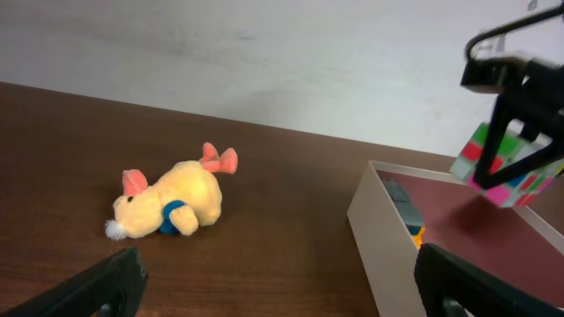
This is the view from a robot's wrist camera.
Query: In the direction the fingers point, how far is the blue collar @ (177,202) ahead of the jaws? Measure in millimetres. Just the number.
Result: 177
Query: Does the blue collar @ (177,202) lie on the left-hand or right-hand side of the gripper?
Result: left
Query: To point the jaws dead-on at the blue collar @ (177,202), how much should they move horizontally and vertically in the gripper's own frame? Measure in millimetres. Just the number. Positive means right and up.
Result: -110, -99
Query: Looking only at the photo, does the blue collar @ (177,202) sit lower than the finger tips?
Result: no
